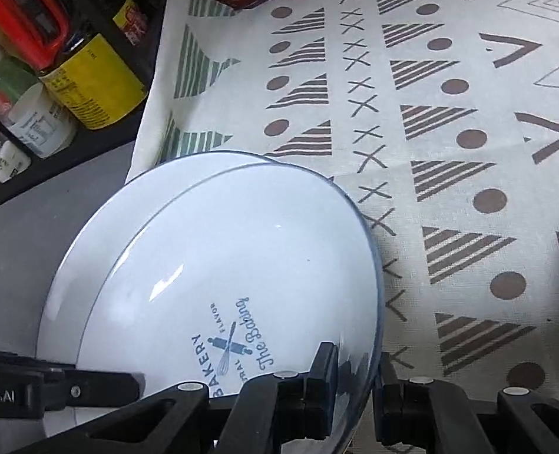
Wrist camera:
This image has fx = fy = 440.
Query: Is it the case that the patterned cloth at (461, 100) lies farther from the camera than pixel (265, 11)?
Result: No.
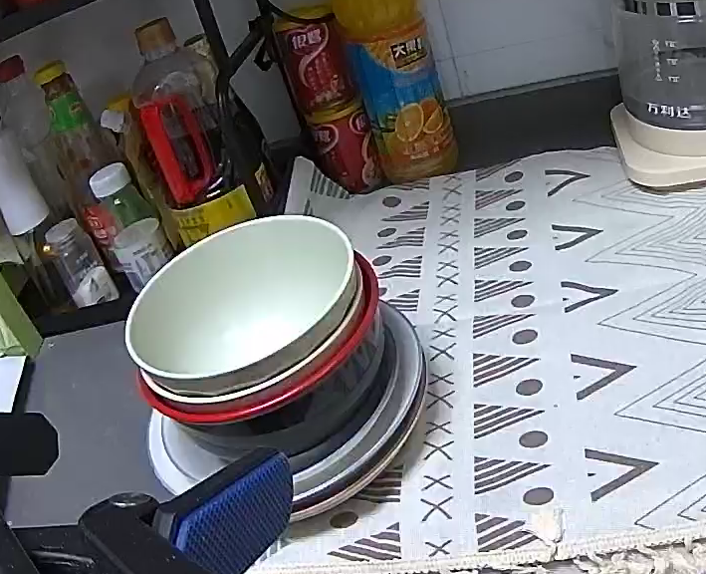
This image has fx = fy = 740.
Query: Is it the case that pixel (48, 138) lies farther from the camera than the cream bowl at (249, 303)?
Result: Yes.
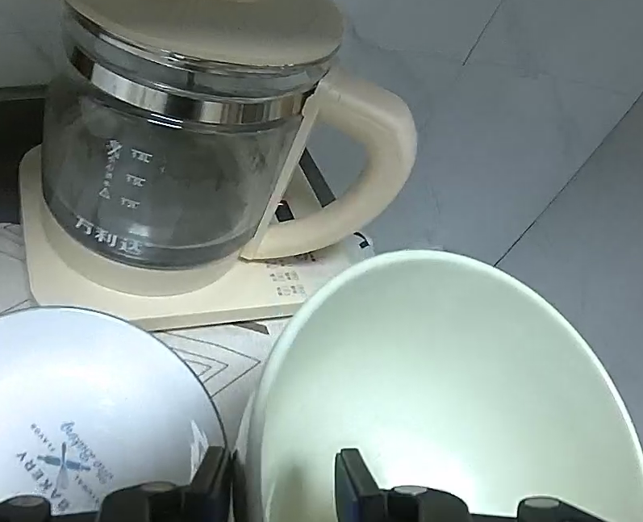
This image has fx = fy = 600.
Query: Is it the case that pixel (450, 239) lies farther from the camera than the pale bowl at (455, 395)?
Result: Yes.
